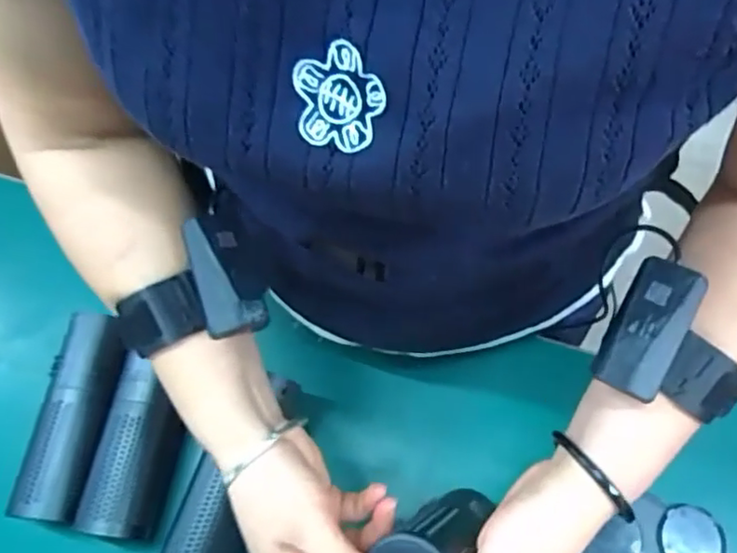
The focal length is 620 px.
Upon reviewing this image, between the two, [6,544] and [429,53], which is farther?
[6,544]

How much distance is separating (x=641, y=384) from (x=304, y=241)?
0.197 meters

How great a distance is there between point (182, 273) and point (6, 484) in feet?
1.212

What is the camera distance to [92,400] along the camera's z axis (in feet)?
1.749

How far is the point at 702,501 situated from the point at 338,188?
41.6 centimetres

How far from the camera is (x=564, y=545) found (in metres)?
0.318

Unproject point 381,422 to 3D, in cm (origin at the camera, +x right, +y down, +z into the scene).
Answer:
(1.4, 12.7, 54.6)

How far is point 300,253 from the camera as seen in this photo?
1.238 feet

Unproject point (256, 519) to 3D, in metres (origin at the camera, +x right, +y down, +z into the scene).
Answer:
(-0.058, 0.131, 0.345)

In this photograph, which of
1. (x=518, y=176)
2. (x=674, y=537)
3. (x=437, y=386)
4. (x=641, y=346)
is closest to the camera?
(x=518, y=176)

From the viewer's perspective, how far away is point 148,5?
0.217 meters

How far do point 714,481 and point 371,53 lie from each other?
1.473 feet

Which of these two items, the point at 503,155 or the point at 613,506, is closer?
the point at 503,155

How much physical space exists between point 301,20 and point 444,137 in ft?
0.201

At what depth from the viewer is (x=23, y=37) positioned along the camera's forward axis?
322 mm

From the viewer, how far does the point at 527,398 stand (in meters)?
0.522

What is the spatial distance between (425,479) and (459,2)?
0.413 m

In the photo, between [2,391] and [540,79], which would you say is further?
[2,391]

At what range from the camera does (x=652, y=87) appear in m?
0.182

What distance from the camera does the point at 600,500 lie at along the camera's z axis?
32.0cm

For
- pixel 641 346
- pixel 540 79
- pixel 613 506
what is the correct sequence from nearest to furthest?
pixel 540 79, pixel 641 346, pixel 613 506

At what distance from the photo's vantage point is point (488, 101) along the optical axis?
0.195 m

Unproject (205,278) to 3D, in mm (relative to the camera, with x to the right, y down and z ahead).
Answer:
(-88, 1, 353)
